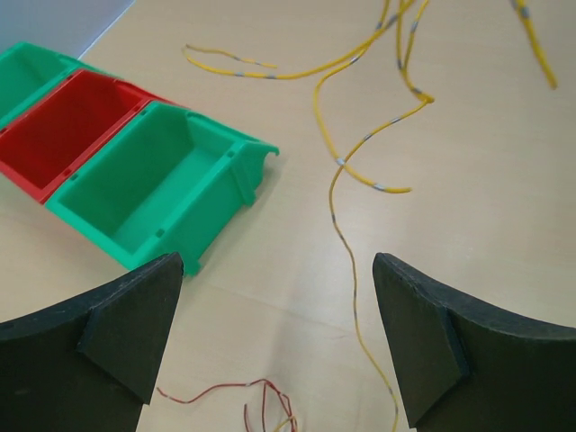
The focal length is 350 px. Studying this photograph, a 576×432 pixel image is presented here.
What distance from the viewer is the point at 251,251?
34.1 centimetres

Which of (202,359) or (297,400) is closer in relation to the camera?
(297,400)

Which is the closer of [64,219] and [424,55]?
[64,219]

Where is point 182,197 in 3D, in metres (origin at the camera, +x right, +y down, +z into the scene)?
(-0.117, -0.025, 0.379)

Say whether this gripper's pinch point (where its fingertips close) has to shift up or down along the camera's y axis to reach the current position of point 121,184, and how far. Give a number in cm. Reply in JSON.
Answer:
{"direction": "up", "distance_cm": 5.3}

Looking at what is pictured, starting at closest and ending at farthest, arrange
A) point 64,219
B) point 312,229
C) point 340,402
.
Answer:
point 340,402 < point 64,219 < point 312,229

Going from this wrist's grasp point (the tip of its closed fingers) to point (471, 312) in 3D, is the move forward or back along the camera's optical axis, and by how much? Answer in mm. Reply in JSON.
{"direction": "back", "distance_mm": 67}

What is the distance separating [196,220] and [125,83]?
0.780 ft

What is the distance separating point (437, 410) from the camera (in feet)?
0.29

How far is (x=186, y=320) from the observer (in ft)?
1.03

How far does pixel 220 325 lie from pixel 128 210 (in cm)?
16.1

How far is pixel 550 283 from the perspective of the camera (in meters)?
0.29

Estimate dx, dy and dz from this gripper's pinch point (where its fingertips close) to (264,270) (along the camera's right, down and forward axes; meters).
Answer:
(-0.019, 0.030, 0.181)

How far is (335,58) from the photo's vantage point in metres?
0.47

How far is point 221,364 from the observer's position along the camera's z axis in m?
0.29

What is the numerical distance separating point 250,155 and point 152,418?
236 mm

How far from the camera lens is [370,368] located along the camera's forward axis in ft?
0.91

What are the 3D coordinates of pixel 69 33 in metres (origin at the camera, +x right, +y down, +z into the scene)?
(-0.330, -0.280, 0.520)

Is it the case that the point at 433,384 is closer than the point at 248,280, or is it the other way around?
the point at 433,384

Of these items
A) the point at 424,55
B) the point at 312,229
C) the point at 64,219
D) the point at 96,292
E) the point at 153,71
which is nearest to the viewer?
the point at 96,292

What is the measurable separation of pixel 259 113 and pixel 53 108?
0.742 ft

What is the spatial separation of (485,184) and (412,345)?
0.30m

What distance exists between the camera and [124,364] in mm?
100

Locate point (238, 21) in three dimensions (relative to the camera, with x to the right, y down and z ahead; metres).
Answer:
(-0.081, -0.308, 0.538)

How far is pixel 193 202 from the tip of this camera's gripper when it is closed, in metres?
0.15

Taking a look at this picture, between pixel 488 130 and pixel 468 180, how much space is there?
0.07m

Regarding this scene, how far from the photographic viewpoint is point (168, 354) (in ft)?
0.99
